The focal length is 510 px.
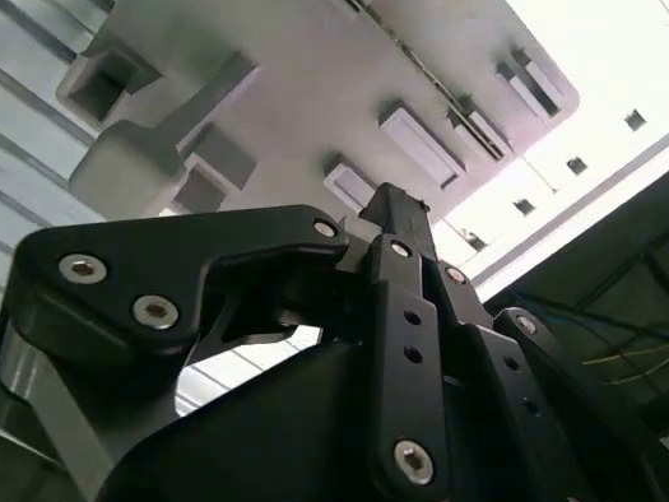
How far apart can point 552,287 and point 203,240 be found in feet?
4.453

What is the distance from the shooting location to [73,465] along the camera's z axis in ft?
0.238

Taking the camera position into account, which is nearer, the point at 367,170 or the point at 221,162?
the point at 221,162

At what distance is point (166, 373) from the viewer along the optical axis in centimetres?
7.5

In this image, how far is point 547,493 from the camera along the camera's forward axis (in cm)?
6.8

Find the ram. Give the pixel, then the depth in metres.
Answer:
(430, 71), 0.270 metres

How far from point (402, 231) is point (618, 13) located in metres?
0.209

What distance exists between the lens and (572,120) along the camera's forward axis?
11.26 inches

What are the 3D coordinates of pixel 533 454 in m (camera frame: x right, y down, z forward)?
(0.029, 0.030, 0.074)

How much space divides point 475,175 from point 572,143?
61 mm

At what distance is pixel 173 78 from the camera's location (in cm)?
28.7

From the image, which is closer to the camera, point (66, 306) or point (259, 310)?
point (66, 306)

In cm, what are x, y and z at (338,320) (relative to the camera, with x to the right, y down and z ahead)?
(0.1, 1.6, 11.4)

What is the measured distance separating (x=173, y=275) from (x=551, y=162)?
276 millimetres

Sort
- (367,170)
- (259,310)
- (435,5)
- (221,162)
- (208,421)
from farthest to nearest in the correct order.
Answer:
(367,170) > (221,162) > (435,5) > (259,310) > (208,421)

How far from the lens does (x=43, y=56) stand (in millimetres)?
293

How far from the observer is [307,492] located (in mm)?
64

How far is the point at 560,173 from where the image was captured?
0.305 metres
